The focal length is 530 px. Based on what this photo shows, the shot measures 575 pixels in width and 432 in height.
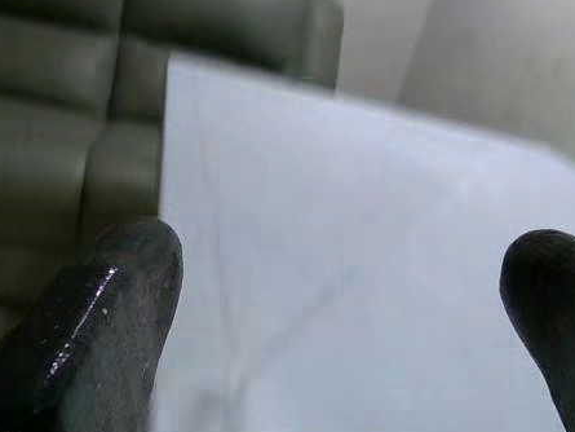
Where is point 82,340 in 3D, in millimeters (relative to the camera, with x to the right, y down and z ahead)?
(-25, 15, 64)

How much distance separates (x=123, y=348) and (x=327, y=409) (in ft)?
0.492

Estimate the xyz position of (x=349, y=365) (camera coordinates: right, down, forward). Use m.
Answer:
(0.028, 0.067, 0.237)

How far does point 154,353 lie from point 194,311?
0.155 metres

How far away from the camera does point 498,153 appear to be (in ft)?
2.565

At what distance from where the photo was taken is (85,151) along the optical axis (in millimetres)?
1026

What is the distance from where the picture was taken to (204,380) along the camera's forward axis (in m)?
0.204

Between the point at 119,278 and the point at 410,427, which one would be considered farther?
the point at 410,427

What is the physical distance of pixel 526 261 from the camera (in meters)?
0.094

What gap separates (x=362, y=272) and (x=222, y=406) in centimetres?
15.1

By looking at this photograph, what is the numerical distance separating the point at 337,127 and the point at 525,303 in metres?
0.598

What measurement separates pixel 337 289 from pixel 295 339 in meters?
0.061

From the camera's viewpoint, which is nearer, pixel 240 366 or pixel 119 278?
pixel 119 278

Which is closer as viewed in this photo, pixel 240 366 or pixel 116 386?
pixel 116 386

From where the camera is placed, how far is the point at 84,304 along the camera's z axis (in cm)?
6.9

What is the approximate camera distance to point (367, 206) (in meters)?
0.436

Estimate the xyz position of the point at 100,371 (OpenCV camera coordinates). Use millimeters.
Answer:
(-23, 19, 67)

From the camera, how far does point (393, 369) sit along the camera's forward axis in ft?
0.793

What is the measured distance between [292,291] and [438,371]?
8.4 centimetres

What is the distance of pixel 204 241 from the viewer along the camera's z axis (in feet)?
1.008

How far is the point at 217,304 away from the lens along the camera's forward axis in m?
0.253

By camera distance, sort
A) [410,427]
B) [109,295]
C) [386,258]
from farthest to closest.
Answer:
[386,258] > [410,427] > [109,295]

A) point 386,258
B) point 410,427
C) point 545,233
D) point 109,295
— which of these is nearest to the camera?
point 109,295
